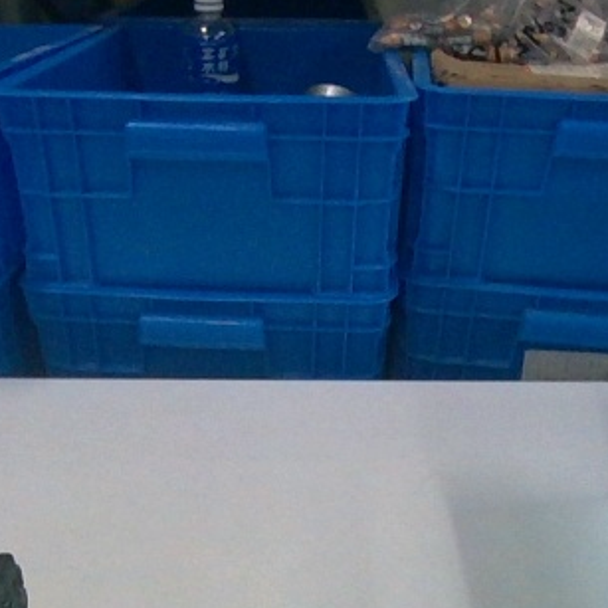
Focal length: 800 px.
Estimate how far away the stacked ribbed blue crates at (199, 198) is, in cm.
61.9
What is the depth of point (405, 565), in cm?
45.5
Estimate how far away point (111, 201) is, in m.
0.619
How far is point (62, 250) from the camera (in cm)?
64.4
